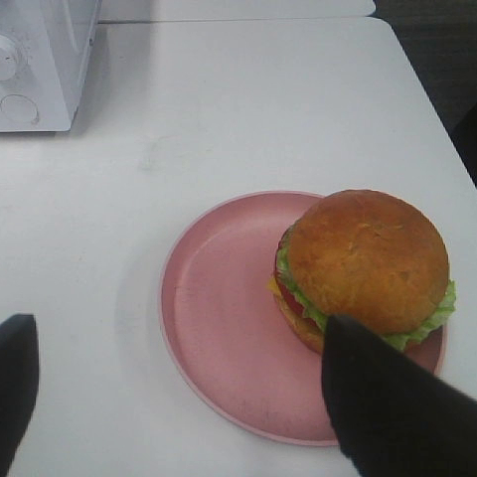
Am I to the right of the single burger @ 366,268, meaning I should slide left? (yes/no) No
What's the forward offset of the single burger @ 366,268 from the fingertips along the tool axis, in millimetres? 161 millimetres
